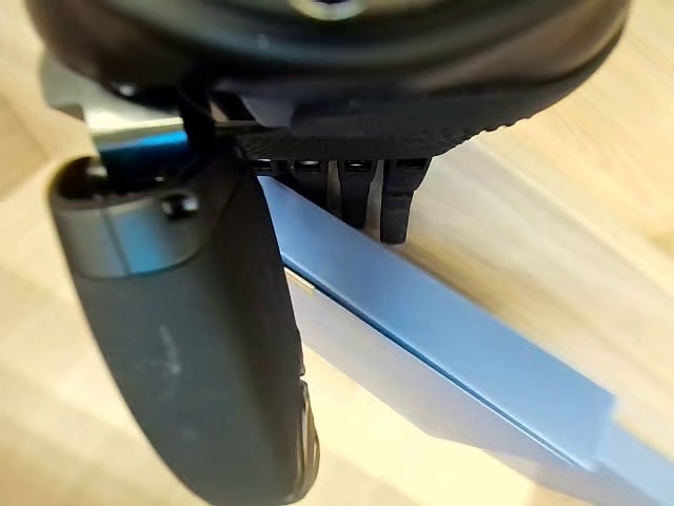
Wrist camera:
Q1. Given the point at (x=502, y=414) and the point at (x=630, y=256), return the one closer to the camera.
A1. point at (x=502, y=414)

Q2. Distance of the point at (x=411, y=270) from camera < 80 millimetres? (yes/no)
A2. no

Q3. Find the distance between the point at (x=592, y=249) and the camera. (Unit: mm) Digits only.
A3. 145

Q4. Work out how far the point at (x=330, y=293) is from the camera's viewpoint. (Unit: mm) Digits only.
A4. 130

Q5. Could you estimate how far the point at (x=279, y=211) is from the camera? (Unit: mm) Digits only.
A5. 140

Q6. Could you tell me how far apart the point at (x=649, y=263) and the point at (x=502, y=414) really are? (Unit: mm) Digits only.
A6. 106

